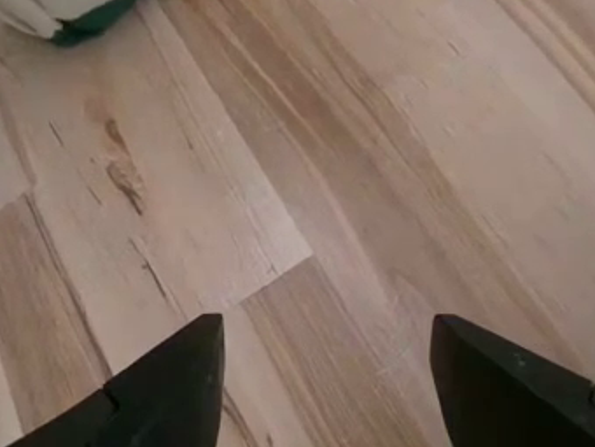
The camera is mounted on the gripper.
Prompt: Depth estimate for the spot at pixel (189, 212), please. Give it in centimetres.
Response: About 22.2 centimetres.

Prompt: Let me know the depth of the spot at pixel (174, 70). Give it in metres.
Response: About 0.247 metres.

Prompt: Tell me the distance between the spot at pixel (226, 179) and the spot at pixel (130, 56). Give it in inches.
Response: About 3.3 inches.

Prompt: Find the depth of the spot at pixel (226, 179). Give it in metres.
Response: About 0.222 metres.

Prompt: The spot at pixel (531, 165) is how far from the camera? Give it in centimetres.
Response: About 18.8 centimetres.

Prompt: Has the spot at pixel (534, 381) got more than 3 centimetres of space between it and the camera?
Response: Yes.

